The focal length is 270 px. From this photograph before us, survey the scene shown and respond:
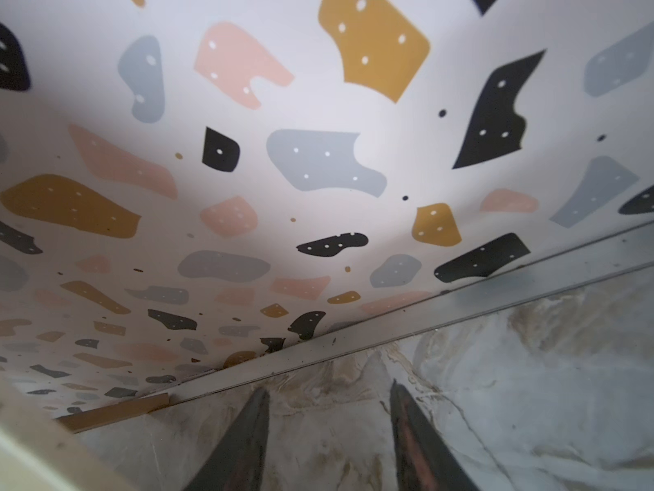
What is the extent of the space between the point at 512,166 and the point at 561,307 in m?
0.08

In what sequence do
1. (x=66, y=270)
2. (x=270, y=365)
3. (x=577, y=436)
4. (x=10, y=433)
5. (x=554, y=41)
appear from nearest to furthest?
1. (x=10, y=433)
2. (x=554, y=41)
3. (x=577, y=436)
4. (x=66, y=270)
5. (x=270, y=365)

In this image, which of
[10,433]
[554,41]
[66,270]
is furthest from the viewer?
[66,270]

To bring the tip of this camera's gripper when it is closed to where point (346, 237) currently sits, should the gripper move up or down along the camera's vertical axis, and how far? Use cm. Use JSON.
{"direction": "up", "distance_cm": 5.5}

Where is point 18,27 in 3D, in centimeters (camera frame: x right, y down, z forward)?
(-10.0, -6.6, 9.0)

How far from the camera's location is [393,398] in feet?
0.30

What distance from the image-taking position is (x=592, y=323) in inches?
5.49

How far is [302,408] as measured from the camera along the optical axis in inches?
8.55

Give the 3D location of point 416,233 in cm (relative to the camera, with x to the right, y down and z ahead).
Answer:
(5.4, -0.7, 16.4)

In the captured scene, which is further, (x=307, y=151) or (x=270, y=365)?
(x=270, y=365)

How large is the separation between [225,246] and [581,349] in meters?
0.20

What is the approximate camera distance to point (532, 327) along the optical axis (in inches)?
6.04

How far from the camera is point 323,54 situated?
0.10m

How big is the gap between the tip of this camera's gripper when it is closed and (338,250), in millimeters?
93

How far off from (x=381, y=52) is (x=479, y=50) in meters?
0.03

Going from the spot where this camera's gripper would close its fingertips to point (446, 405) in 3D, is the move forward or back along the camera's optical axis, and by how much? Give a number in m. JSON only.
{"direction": "forward", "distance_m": 0.065}

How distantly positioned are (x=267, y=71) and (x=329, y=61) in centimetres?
2.3

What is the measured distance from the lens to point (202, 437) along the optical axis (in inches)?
10.50

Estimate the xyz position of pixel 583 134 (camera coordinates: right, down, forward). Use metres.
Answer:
(0.113, -0.045, 0.119)

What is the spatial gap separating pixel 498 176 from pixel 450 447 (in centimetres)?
13.7

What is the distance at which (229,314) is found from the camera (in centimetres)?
23.9

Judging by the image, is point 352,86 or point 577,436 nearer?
point 352,86

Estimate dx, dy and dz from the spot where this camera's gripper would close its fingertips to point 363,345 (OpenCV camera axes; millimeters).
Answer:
(29, 26, 131)

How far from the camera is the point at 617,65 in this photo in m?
0.10

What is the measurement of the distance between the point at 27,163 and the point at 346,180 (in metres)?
0.15

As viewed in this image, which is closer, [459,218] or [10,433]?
[10,433]

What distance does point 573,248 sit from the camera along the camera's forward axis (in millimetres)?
173
